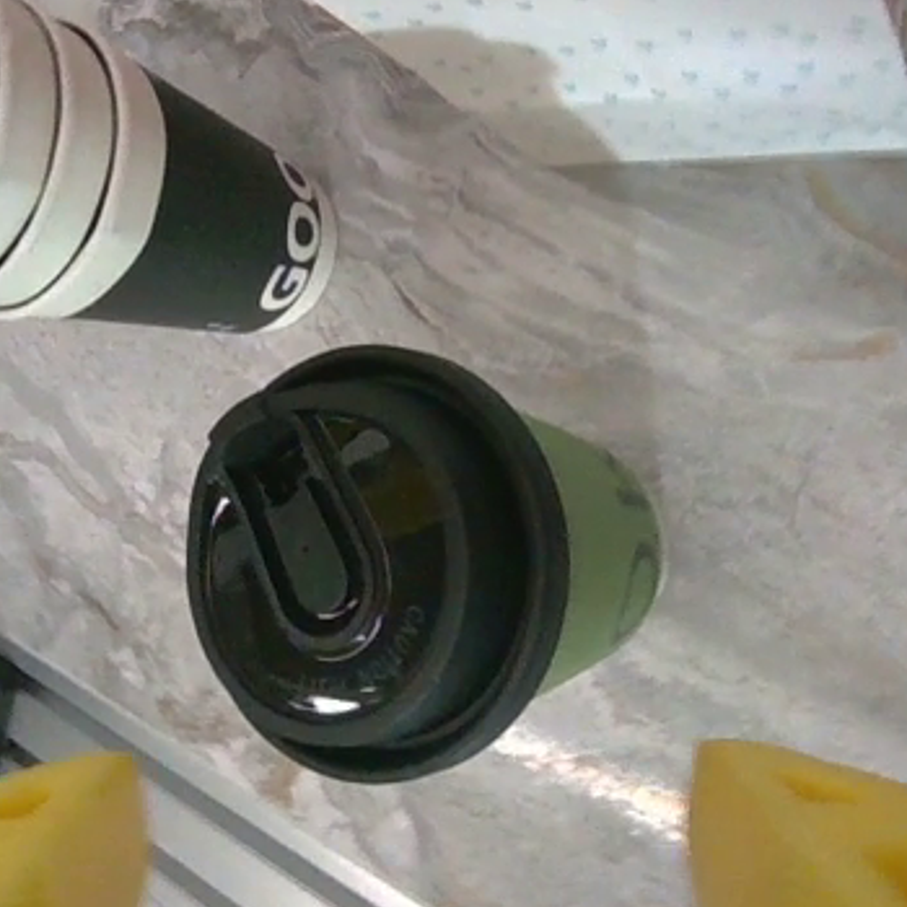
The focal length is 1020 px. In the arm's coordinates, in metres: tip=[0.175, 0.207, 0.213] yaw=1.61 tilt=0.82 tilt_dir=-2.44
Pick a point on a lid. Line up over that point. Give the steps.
Lid: at (364, 576)
Spot straight below the gripper: (851, 653)
Error right in the picture ≈ -0.061 m
Error up in the picture ≈ 0.021 m
Picture right, in the arm's axes = (cos(yaw), sin(yaw)) = (cos(1.61), sin(1.61)) = (-0.039, 0.999)
Picture up, in the arm's axes = (-sin(yaw), cos(yaw)) = (-0.999, -0.039)
Move = error right * picture right + error up * picture up = -0.061 * (-0.039, 0.999) + 0.021 * (-0.999, -0.039) = (-0.019, -0.062) m
Target = tip + move = (0.175, 0.207) + (-0.019, -0.062) = (0.156, 0.145) m
Distance to move = sqrt((-0.019)^2 + (-0.062)^2) = 0.065 m
Lined up before moving (within 0.02 m)? 0.065 >= 0.02, so no
